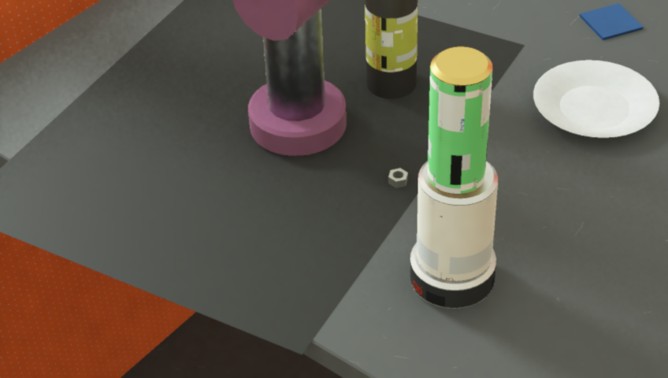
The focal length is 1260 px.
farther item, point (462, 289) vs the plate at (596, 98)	the plate at (596, 98)
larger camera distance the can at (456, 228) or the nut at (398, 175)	the nut
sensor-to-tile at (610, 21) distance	5 ft
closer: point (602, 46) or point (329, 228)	point (329, 228)
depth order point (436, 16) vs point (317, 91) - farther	point (436, 16)
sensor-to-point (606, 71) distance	5 ft
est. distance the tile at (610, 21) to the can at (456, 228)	2 ft
